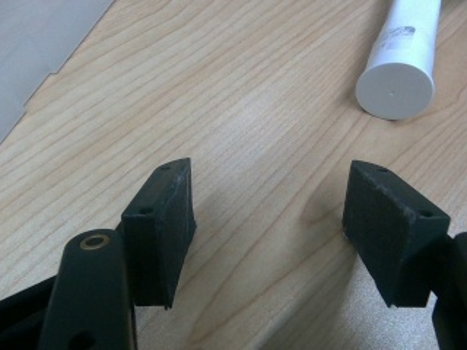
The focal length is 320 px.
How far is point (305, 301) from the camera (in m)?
0.096
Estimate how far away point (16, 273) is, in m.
0.100
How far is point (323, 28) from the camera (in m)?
0.158
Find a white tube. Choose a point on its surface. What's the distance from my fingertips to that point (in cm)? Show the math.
Where the fingertips would meet: at (267, 196), depth ~ 11.4 cm
White tube: at (402, 61), depth ~ 10.8 cm
Ahead = object depth - fingertip depth = 10.8 - 11.4 = -0.6 cm
Right of the fingertips ~ 4.6 cm
Down from the fingertips ~ -4.6 cm
Total distance = sqrt(ahead**2 + right**2 + down**2) = sqrt((-0.6)**2 + 4.6**2 + (-4.6)**2) = 6.5 cm
